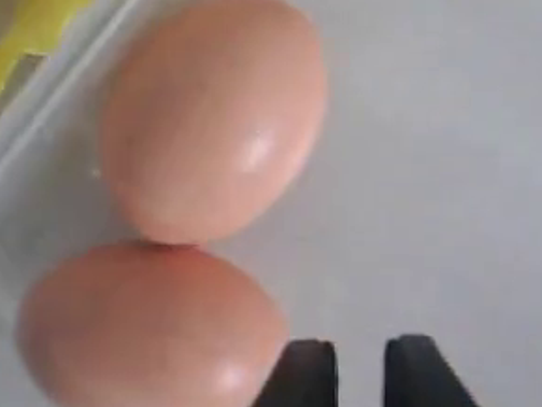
What's the depth to the point at (357, 45) in inches? Leave out the unit. 8.7
Quick one: the point at (367, 154) nearer the lens than the point at (242, 146)? Write 1 for yes and 0 for no. 0
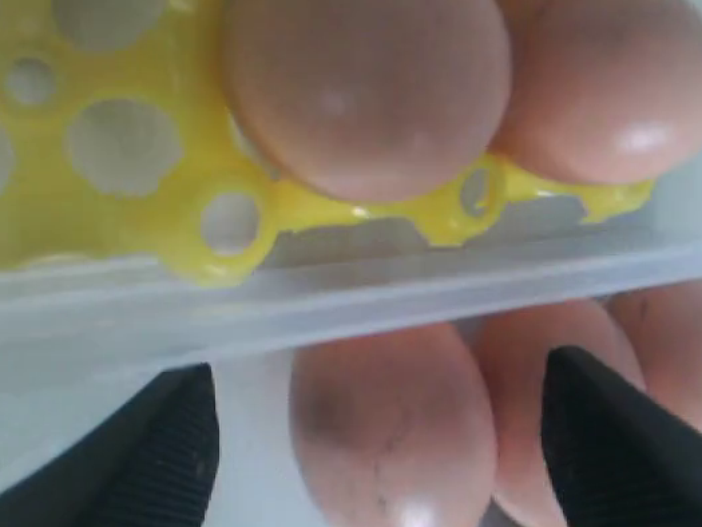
What's the depth to the point at (451, 79) in inches? Leave out the unit. 3.6
Quick one: the point at (534, 357) nearer the lens than the point at (563, 387)? Write 1 for yes and 0 for no. 0
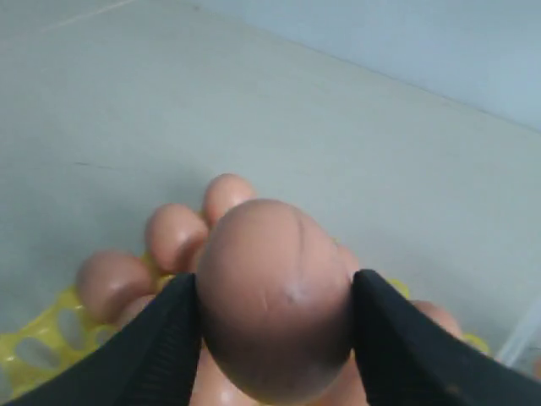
What's the depth to the point at (372, 117) in inches? Leave out the unit. 18.6
Quick one: the point at (131, 12) nearer the lens than the point at (73, 271)? Write 1 for yes and 0 for no. 0
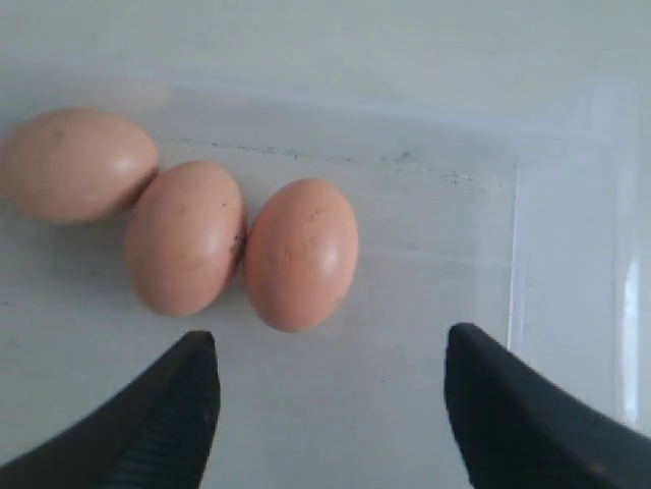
What's the depth to the point at (277, 246) in inches? Leave out the unit. 6.8
Quick one: the point at (113, 96) nearer the lens than the point at (498, 463)? Write 1 for yes and 0 for no. 0
